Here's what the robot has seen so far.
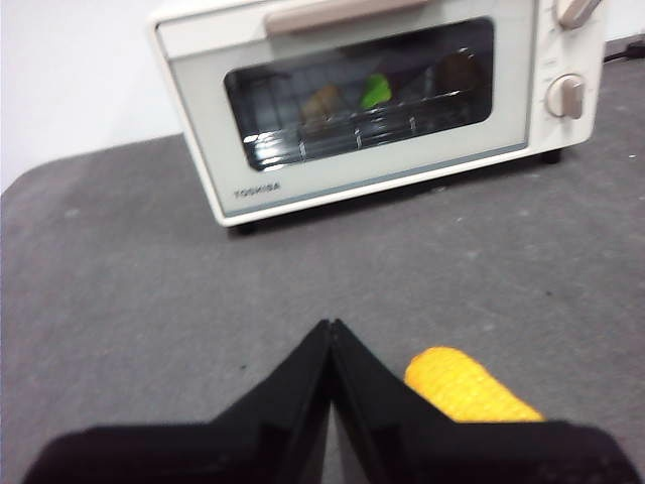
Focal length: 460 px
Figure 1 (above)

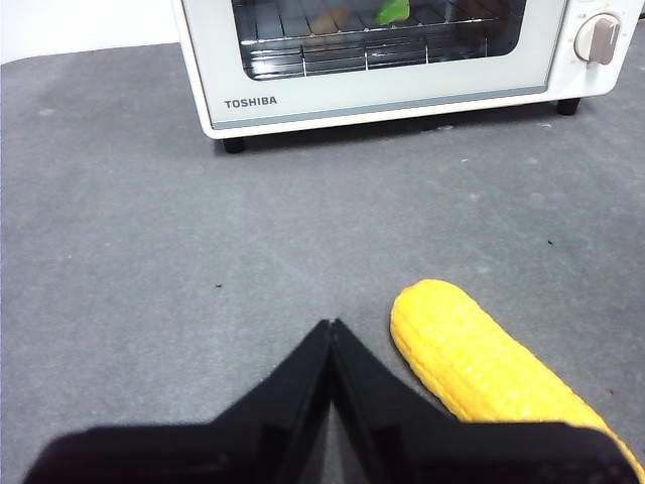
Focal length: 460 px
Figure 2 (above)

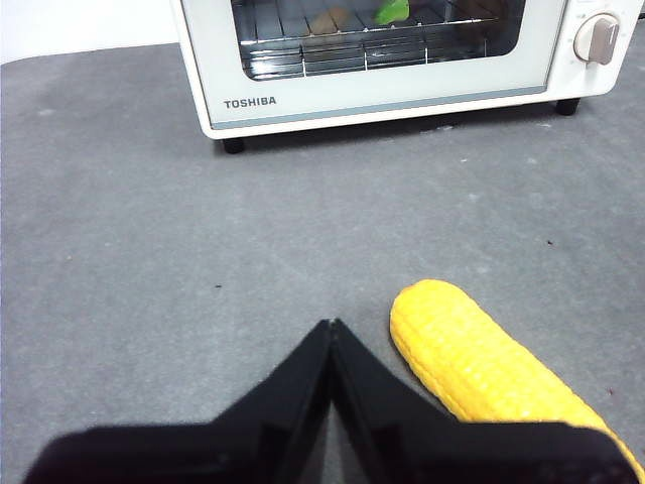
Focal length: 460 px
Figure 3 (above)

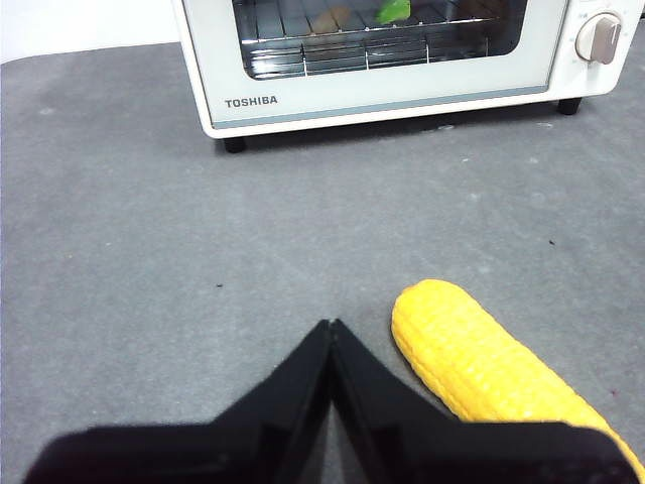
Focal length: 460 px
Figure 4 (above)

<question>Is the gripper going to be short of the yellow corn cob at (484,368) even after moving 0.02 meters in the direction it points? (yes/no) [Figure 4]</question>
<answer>yes</answer>
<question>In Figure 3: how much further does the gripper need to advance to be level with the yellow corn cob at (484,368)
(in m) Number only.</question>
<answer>0.054</answer>
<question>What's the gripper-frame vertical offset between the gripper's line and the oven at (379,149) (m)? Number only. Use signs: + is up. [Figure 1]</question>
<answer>0.005</answer>
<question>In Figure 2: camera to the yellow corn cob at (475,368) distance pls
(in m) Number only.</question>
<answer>0.190</answer>
